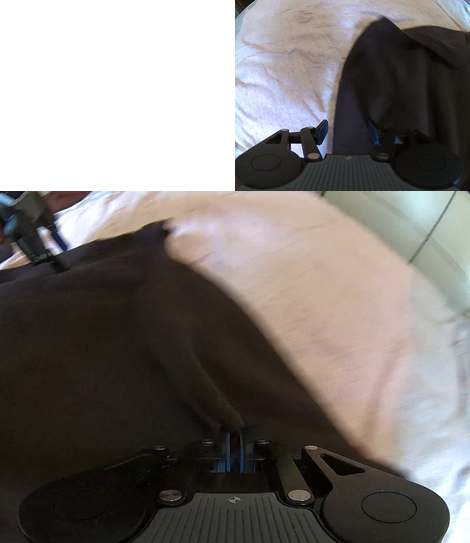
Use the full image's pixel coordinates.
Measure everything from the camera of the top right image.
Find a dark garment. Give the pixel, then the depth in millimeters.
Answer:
[406, 79], 150 millimeters

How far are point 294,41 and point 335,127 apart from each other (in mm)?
189

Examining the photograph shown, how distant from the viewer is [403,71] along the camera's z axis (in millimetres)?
155

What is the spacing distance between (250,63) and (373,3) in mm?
341

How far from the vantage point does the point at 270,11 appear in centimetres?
26.1

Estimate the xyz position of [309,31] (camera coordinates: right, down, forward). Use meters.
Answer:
(-0.088, -0.134, 0.209)

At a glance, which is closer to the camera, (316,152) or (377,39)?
(316,152)

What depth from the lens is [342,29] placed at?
0.663ft

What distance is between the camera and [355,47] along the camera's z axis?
18.1 cm

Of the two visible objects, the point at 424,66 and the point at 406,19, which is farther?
the point at 406,19

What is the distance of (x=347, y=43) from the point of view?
0.191m

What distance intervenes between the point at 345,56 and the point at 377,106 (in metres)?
0.096

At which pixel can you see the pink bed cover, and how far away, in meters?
(279, 64), 0.191 meters

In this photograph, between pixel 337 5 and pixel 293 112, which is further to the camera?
pixel 337 5

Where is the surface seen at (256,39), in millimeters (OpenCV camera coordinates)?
(-274, -162, 223)

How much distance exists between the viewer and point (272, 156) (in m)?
0.050

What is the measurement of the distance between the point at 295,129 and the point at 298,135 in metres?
0.084

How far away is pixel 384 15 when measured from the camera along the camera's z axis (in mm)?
209

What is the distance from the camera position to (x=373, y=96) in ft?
0.498
